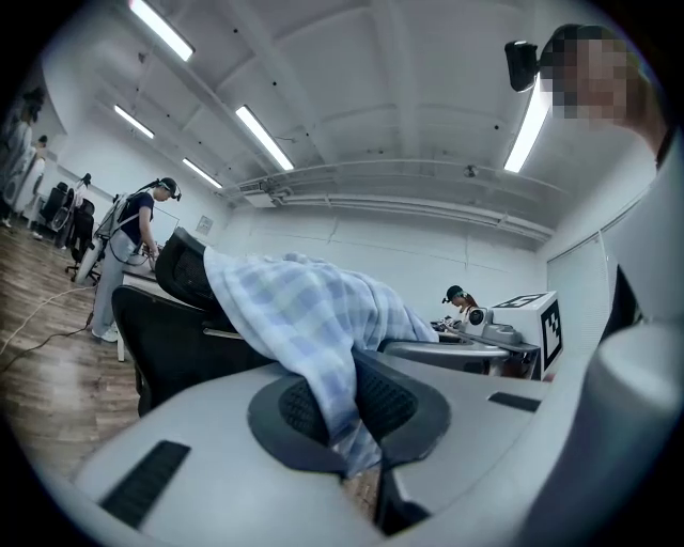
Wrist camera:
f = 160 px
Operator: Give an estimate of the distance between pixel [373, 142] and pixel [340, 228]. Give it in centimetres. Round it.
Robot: 167 cm
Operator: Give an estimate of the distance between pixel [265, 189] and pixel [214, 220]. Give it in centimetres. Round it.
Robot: 243 cm
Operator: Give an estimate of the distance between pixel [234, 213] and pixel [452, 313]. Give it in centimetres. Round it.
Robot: 641 cm
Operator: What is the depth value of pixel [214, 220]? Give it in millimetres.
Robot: 4156 mm
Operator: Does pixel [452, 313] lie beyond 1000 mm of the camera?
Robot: yes
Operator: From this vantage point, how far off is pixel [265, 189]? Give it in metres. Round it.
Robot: 3.28 m
